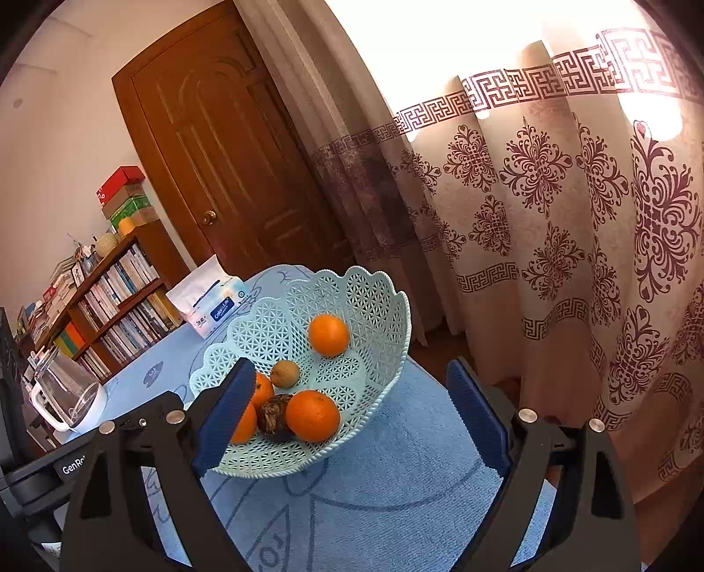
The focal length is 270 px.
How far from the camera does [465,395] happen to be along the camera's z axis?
89 mm

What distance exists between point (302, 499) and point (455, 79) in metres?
0.646

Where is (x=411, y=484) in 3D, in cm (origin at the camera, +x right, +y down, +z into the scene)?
(3.7, 11.5, 12.6)

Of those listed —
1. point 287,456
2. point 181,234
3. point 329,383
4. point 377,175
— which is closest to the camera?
point 287,456

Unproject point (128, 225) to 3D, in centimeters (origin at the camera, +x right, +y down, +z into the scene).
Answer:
(-101.9, -28.9, 91.6)

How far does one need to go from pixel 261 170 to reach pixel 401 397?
127.0 centimetres

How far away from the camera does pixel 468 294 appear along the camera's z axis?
0.639m

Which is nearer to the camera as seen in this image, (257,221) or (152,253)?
(152,253)

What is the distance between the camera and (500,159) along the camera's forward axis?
11.51 inches

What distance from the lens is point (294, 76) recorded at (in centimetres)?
70.1

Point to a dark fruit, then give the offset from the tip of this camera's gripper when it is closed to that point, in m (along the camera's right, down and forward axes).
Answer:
(275,416), offset (-0.059, 0.063, 0.060)

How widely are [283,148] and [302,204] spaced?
30.1cm

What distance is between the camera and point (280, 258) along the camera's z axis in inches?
53.21

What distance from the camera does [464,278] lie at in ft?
2.029

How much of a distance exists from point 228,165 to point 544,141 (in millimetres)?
1284

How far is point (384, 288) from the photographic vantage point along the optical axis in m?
0.230

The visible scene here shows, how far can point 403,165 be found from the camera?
77.9cm

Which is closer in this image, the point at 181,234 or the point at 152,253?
the point at 152,253
